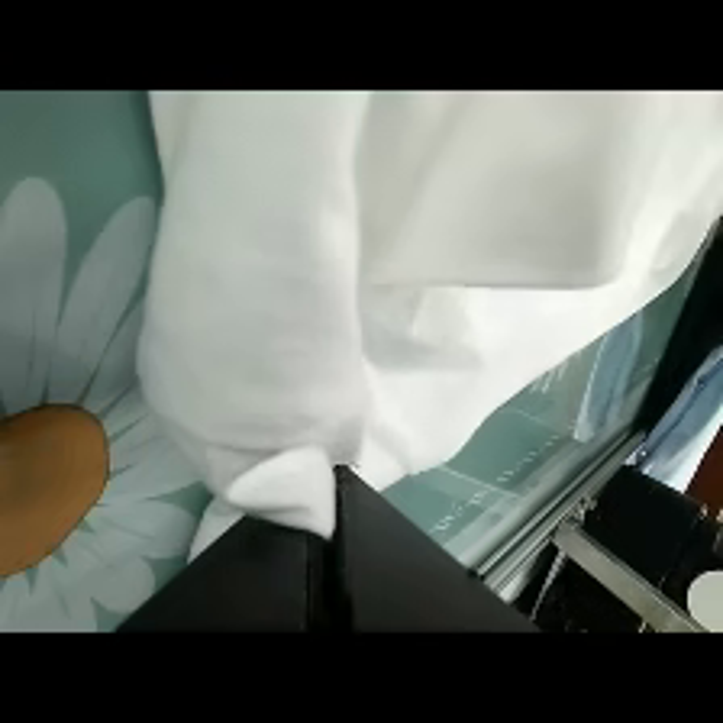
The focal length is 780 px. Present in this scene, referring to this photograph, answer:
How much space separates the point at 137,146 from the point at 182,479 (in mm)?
84

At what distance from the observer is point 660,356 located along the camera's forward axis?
0.65m

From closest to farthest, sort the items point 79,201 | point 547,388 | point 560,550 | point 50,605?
point 79,201
point 50,605
point 547,388
point 560,550

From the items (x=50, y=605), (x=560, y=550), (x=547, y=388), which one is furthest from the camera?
(x=560, y=550)

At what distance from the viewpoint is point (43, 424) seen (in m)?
0.14

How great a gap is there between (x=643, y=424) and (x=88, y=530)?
64.4 cm

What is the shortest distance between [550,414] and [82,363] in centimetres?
34.3

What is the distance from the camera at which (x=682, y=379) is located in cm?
71.5

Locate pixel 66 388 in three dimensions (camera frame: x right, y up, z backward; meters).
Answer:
(-0.051, -0.003, -0.147)

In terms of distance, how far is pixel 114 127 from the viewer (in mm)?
131

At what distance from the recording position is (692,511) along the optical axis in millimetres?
581

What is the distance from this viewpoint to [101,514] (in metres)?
0.17

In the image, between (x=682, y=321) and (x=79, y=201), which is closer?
(x=79, y=201)

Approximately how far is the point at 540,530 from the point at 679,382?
0.28 m

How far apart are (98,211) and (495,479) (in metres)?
0.31

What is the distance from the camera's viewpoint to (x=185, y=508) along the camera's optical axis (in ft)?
0.64

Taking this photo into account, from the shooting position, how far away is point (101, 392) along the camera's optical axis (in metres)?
0.15

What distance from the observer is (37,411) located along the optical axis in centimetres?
14.3

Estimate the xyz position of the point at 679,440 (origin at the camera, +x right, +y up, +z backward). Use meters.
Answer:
(0.317, -0.062, -0.718)

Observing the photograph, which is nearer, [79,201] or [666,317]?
[79,201]

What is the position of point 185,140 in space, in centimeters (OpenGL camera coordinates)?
(-2.7, 4.1, -13.7)

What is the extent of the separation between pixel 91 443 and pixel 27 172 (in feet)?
0.19

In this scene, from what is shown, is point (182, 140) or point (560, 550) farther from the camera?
point (560, 550)
